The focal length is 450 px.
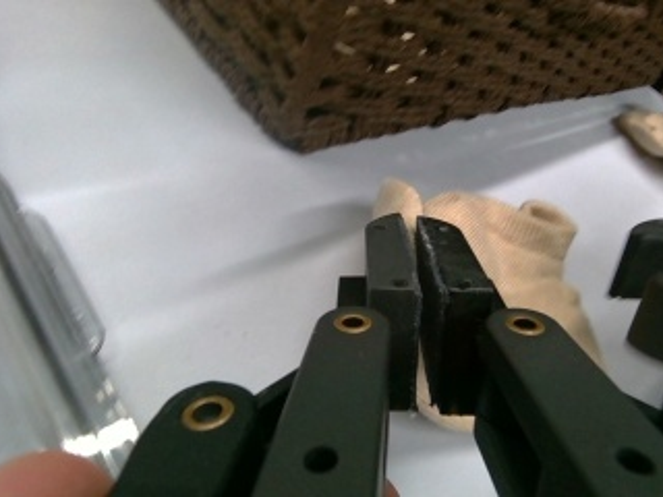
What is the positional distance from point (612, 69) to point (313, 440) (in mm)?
336

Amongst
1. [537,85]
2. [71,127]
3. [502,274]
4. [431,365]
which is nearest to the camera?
[431,365]

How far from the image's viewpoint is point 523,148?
9.05 inches

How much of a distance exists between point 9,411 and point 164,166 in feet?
0.256

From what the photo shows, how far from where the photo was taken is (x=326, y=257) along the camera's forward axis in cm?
14.1

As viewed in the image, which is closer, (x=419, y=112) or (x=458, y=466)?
(x=458, y=466)

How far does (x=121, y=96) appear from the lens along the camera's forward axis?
0.511 feet

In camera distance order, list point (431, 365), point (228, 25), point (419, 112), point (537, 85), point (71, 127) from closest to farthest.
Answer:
point (431, 365) < point (71, 127) < point (228, 25) < point (419, 112) < point (537, 85)

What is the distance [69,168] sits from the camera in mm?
131

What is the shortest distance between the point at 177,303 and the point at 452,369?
7.3 cm

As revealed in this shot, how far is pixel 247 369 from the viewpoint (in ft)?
0.364

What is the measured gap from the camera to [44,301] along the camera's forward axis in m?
0.104

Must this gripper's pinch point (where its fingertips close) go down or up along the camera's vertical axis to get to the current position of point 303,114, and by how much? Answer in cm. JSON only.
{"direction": "up", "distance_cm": 5.2}

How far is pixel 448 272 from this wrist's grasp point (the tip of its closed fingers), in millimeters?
36

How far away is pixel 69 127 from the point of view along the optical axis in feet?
0.459

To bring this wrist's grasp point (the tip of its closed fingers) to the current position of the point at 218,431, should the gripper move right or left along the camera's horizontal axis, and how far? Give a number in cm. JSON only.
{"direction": "left", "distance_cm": 3.2}

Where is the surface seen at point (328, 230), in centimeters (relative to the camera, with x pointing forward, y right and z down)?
(14.8, -0.1, -0.6)

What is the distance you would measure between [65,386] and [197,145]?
0.282ft

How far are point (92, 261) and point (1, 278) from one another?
0.060 ft

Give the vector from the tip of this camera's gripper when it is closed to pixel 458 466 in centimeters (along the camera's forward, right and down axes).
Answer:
(0.1, 1.4, 5.0)

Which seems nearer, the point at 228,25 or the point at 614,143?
the point at 228,25

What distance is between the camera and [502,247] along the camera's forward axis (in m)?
0.127

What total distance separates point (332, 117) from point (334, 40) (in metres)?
0.032

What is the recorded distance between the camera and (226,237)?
0.134 meters

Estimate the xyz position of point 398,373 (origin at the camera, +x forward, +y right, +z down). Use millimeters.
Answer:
(73, 11, 21)

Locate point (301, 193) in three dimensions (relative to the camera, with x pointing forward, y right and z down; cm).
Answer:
(15.5, -1.0, -1.9)

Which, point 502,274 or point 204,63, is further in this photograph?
point 204,63
